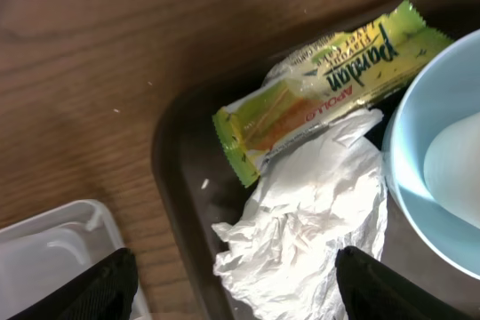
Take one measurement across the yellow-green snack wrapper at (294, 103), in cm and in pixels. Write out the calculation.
Physical size ≈ 13.4 cm
Edge pixels: (223, 149), (423, 21)
Size in pixels = sqrt((423 - 223)^2 + (149 - 21)^2) = 237 px
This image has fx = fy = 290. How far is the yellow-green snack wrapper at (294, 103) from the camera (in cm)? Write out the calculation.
Distance = focal length * physical size / size in pixels = 290 * 13.4 / 237 = 16.4 cm
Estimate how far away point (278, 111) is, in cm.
18.0
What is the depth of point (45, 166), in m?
0.214
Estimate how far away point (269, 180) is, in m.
0.163
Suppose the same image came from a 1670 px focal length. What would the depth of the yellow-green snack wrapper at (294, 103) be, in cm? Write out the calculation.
Distance = focal length * physical size / size in pixels = 1670 * 13.4 / 237 = 94.4 cm
